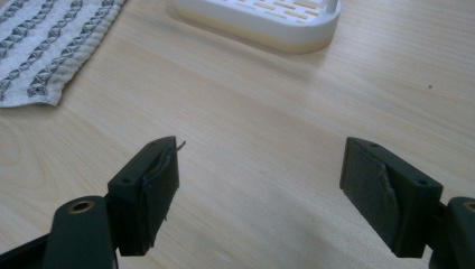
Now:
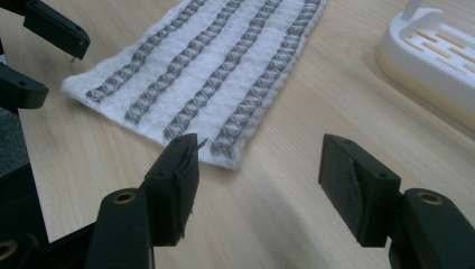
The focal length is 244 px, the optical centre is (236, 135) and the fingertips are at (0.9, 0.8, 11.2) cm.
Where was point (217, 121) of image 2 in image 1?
[32, 74]
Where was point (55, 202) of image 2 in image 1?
out of view
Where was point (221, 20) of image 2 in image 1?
[46, 9]
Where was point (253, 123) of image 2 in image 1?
[68, 70]
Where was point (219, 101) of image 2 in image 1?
[38, 63]
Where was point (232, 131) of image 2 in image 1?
[44, 77]
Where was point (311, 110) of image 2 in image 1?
[121, 52]
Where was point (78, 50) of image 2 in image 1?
out of view
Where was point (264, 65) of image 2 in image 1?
[80, 30]
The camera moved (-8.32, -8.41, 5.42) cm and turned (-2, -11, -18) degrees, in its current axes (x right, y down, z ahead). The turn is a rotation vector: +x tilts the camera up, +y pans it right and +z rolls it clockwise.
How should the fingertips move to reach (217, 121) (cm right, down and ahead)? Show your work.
Match in image 1: (32, 74)
Lens distortion: small
Corrected for the turn = (32, 74) rotated by (2, 11, 18) degrees = (124, 26)
Shift in y = 26 - 121 = -95 px
Pixels from centre = 26 - 135 = -109 px
Depth = (focal length * move down - pixels from centre * move ahead) / shift = (244 * (-8.41) - (-109) * 5.42) / (-95) = (-2052.04 - (-590.78)) / (-95) = -1461.26 / (-95) = 15.4 cm
Right of the camera = (x - centre x) * depth / focal length = (217 - 236) * 15.4 / 244 = -1.2 cm
Down from the camera = (y - centre y) * depth / focal length = (121 - 135) * 15.4 / 244 = -0.9 cm
Offset = (right, down, depth) - fingertips = (-1.2, -0.9, 15.4) - (0.9, 0.8, 11.2) = (-2.1, -1.7, 4.2) cm
Between the fingers? no
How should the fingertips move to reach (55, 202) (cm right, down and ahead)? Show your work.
Match in image 1: out of view, so can't triangulate
Estimated depth ≈ 14.2 cm
Right of the camera ≈ -10.7 cm
Down from the camera ≈ 3.9 cm
Offset = (right, down, depth) - fingertips = (-10.7, 3.9, 14.2) - (0.9, 0.8, 11.2) = (-11.6, 3.1, 3.0) cm
Between the fingers? no
